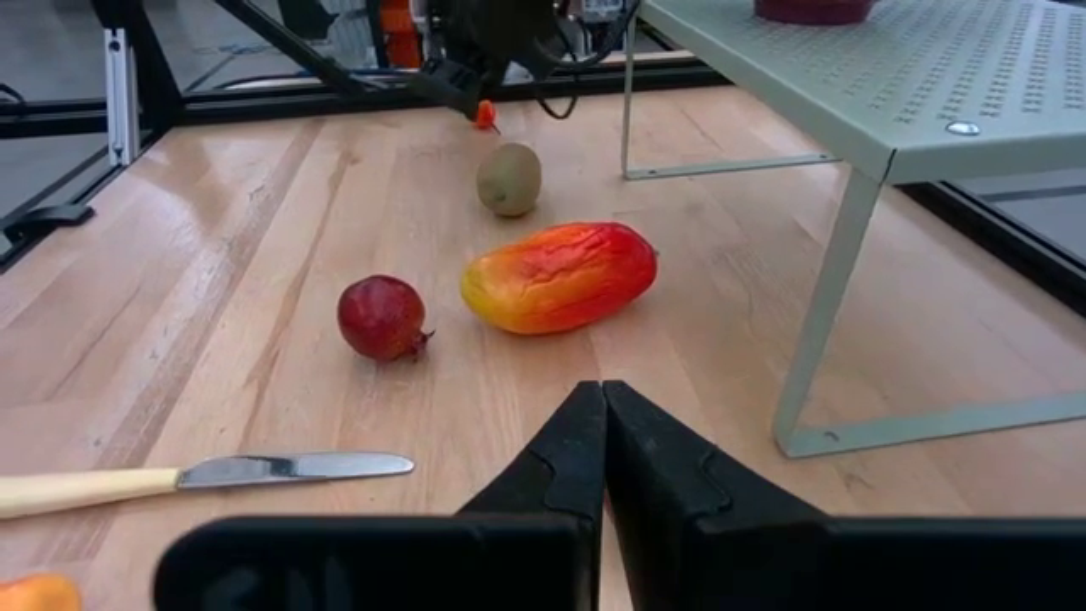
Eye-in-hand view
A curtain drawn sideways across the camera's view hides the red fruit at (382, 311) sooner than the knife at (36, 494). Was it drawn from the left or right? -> right
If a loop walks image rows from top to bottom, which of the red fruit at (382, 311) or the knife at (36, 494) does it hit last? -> the knife
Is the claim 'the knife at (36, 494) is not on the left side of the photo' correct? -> no
